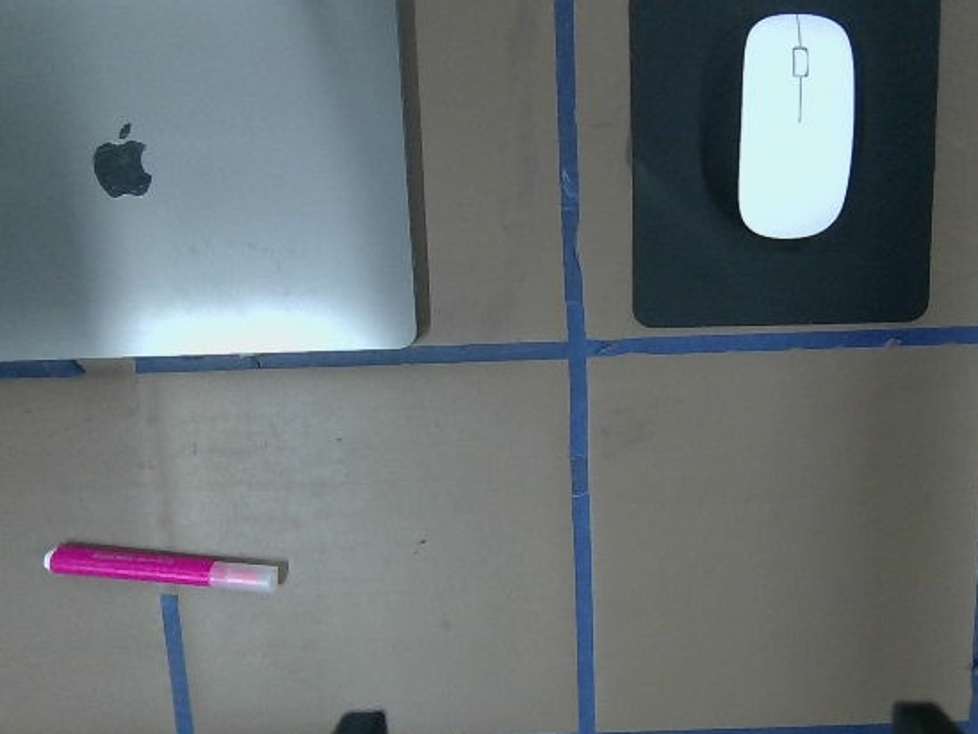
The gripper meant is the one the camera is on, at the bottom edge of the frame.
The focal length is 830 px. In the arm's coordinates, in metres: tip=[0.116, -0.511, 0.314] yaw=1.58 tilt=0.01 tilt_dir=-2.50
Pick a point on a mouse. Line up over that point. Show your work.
Mouse: pixel (797, 93)
Spot straight below the gripper: (598, 468)
Gap right in the image ≈ 0.105 m
Gap up in the image ≈ 0.197 m
Image right, in the arm's axes = (cos(yaw), sin(yaw)) = (cos(1.58), sin(1.58)) = (-0.009, 1.000)
Image up, in the arm's axes = (-sin(yaw), cos(yaw)) = (-1.000, -0.009)
Move = gap right × image right + gap up × image up = 0.105 × (-0.009, 1.000) + 0.197 × (-1.000, -0.009) = (-0.198, 0.103) m
New position = tip + move = (0.116, -0.511) + (-0.198, 0.103) = (-0.082, -0.408) m
Distance to move = √((-0.198)² + 0.103²) = 0.223 m
Lined up before the move (within 0.02 m)? 0.223 ≥ 0.02, so no
